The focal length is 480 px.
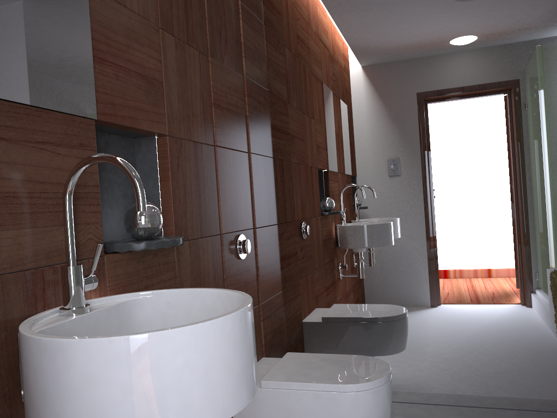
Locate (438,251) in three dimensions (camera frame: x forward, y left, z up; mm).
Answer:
(2078, -688, -184)

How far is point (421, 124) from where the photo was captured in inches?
82.1

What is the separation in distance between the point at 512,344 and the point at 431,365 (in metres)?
0.34

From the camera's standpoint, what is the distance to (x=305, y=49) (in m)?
2.24

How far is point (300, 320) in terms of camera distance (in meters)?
2.28

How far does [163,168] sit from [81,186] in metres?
0.38

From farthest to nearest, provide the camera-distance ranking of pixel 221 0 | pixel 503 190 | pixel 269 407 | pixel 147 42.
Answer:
pixel 503 190 > pixel 221 0 > pixel 269 407 > pixel 147 42

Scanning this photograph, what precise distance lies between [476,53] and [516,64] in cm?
16

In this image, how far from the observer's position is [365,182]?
217 centimetres

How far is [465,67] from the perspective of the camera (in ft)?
6.63

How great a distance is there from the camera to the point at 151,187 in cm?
145

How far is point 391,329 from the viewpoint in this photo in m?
2.15

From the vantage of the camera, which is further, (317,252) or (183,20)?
(317,252)

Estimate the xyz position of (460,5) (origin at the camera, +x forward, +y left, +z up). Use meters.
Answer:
(2.02, -0.76, 0.85)

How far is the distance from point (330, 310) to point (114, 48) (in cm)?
149

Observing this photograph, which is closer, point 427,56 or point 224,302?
point 224,302

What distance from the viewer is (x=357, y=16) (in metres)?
2.16

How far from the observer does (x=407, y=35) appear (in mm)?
2092

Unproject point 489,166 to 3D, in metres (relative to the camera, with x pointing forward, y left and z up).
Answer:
(2.00, -0.88, 0.18)

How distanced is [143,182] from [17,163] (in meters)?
0.56

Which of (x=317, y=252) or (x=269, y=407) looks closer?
(x=269, y=407)

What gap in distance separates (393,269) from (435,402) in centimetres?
60

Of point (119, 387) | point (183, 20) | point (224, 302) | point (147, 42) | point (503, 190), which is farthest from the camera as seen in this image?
point (503, 190)
